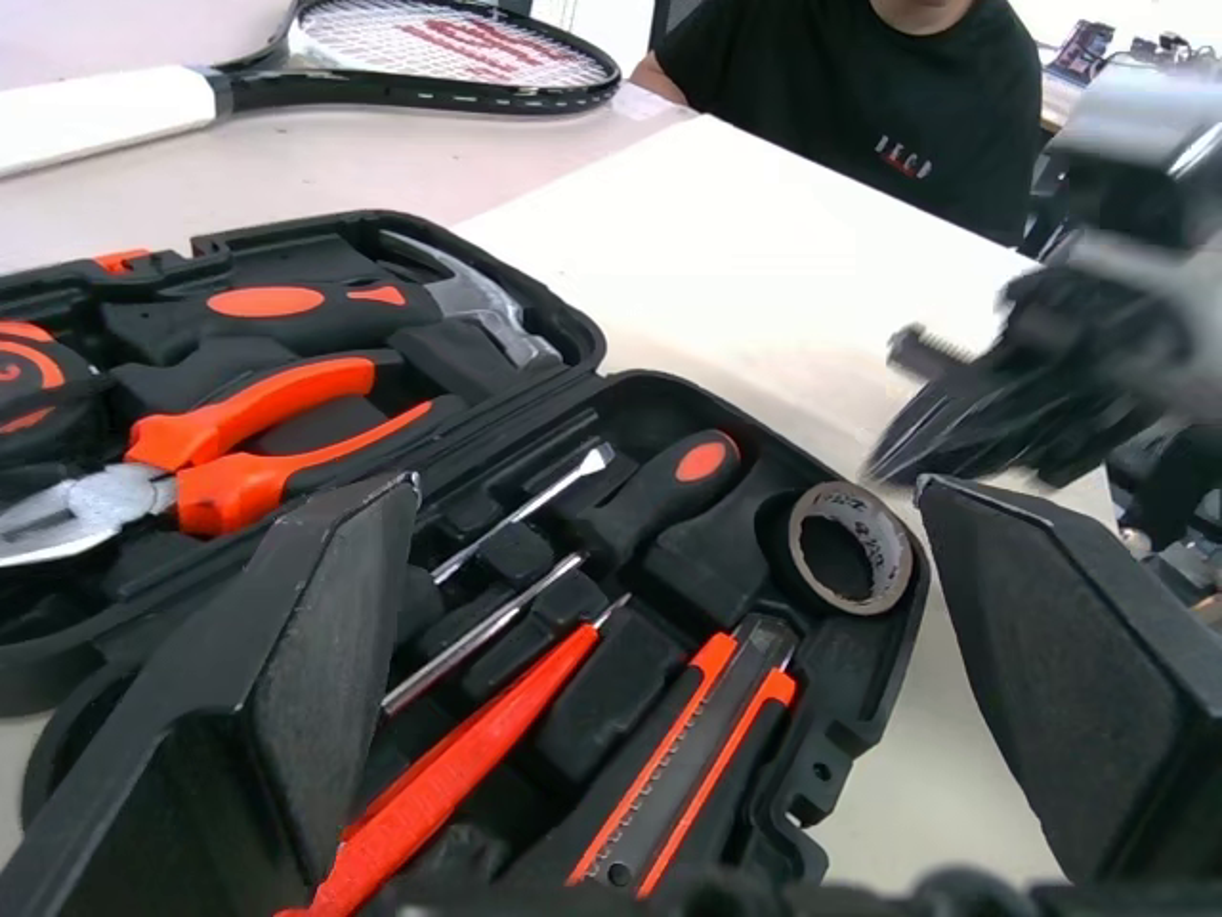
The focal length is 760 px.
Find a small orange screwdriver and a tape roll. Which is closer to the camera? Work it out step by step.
Small orange screwdriver: at (451, 776), depth ≈ 16.8 cm
Tape roll: at (852, 547), depth ≈ 26.4 cm
Depths: 16.8 < 26.4
Closer: small orange screwdriver
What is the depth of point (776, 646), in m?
0.228
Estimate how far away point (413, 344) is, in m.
0.284
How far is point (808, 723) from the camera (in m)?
0.201
